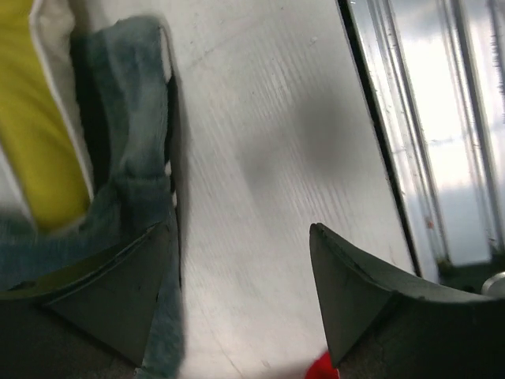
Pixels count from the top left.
1. If every pixel's x is replaced by image width minus x, does the pillowcase located at x=134, y=143 then sit to the left or right of the rail located at x=426, y=118?
right
2. If the rail located at x=426, y=118 were pushed a little toward the left edge of the frame, would it get farther from the centre?
no
